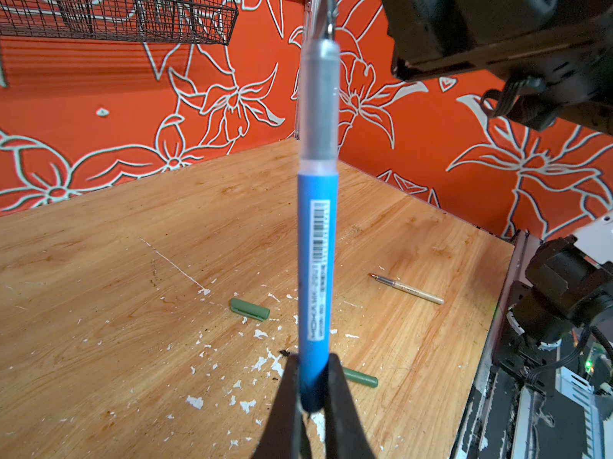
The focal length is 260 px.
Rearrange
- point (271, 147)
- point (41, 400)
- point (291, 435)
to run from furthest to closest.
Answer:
point (271, 147) → point (41, 400) → point (291, 435)

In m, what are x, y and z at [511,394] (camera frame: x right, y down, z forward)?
(0.264, 0.199, 0.332)

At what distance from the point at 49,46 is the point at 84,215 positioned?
269 mm

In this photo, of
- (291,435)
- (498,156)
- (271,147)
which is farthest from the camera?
(271,147)

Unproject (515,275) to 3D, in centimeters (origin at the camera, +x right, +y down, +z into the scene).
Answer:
(40.7, 8.4, 49.4)

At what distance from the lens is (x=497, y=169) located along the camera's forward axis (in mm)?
609

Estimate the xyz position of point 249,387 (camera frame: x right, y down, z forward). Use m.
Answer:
(-0.065, 0.170, 0.305)

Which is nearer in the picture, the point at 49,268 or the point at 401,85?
the point at 49,268

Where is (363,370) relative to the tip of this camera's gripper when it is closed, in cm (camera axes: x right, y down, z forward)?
(7.2, 12.0, 23.7)

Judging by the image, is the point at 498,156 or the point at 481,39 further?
the point at 498,156

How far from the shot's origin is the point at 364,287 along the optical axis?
434 millimetres

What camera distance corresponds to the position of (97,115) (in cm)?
52.1

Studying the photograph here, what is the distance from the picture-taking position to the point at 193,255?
446mm

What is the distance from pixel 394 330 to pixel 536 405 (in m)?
0.181

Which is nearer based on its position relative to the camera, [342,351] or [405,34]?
[405,34]

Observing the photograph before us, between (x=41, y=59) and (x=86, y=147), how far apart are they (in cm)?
14.7

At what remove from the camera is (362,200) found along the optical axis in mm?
642

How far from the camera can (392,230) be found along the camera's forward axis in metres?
0.560

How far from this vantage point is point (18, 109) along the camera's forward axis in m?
0.443

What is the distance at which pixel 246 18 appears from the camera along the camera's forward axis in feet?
2.100

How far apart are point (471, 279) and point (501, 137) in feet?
1.108

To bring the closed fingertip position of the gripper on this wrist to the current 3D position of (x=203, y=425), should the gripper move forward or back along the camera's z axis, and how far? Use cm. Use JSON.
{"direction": "forward", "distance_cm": 17.9}

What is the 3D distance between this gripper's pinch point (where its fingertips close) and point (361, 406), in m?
0.258

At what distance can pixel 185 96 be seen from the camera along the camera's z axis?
0.622 meters

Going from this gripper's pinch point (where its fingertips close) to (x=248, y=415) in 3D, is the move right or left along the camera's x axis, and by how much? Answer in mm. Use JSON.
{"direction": "left", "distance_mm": 64}

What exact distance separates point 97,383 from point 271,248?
27.9 centimetres
